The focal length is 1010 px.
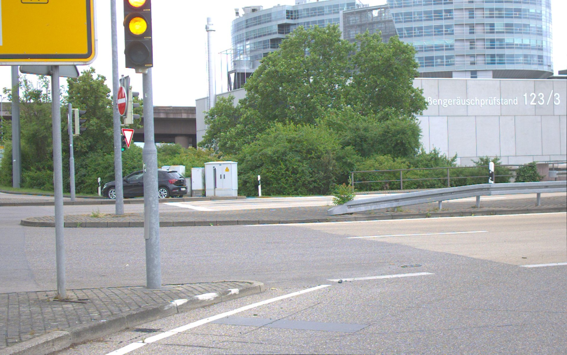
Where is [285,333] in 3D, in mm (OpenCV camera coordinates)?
(36, 1376, 8810)

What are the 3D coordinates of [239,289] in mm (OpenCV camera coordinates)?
(-479, 1288, 11387)

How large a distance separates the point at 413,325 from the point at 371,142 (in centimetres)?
4453

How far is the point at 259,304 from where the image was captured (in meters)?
10.8

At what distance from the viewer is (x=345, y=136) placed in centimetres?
5166

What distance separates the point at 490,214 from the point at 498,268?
11992 mm

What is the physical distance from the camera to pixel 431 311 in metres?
10.2

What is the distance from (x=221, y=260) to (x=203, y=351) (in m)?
7.75

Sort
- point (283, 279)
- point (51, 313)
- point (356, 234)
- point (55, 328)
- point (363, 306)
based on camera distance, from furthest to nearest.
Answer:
point (356, 234) > point (283, 279) > point (363, 306) > point (51, 313) > point (55, 328)

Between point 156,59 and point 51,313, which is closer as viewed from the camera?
point 51,313

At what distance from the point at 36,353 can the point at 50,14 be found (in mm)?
4068

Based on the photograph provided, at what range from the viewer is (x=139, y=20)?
35.7 feet

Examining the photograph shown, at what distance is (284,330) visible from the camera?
355 inches

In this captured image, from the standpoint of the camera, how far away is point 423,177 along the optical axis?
50.5m

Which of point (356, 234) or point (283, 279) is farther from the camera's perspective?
point (356, 234)

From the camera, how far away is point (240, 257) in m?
16.1

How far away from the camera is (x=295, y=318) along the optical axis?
9.73 meters

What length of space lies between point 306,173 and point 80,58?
41162mm

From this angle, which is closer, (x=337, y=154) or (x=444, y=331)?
(x=444, y=331)

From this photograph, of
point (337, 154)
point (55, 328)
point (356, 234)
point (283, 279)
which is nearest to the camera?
point (55, 328)

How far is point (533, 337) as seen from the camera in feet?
28.5

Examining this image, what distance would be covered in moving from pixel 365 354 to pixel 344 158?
4407 cm

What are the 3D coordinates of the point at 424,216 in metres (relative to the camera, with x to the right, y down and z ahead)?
(3.57, 1.07, 25.22)
